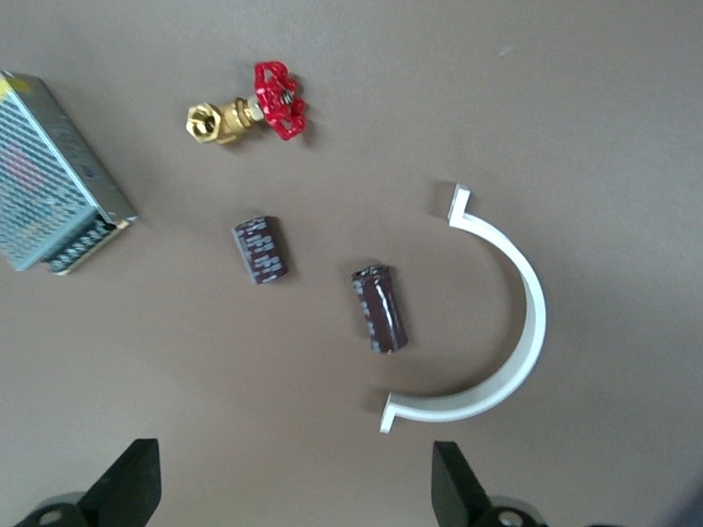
Query: Compute the lateral displacement of the electrolytic capacitor at column 372, row 283 from the center of the fingertips. (in m)
Result: 0.045 m to the right.
Query: Is the metal box at column 17, row 161 leftwards compared to the claw? (Y/N)
Result: Y.
Query: Check whether the white curved bracket at column 460, row 405 lies right of the TCP. (Y/N)
Result: Y.
Query: tool tip to the red-handled brass valve at column 277, row 104, in tool frame
(in m)
Result: 0.020 m to the left, 0.169 m up, 0.142 m forward.
Query: Give me the range from the camera to the white curved bracket at column 460, row 405. (in m)
Result: Approx. 0.360 m.
Query: In the camera on the hand, the metal box at column 17, row 161 is how much up or down from the gripper center line in m?
Result: 0.144 m up.
